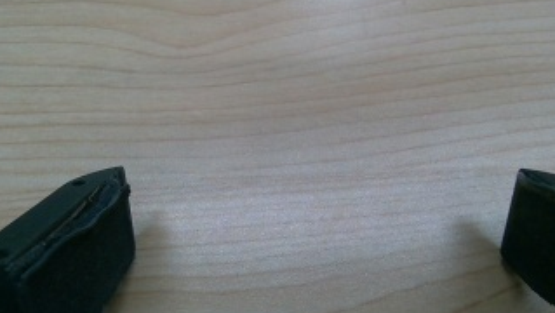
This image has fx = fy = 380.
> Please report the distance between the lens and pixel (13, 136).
around 11.9cm
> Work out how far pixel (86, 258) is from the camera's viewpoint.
around 6.7cm
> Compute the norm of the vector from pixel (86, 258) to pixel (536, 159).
around 12.2cm
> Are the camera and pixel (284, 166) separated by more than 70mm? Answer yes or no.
yes
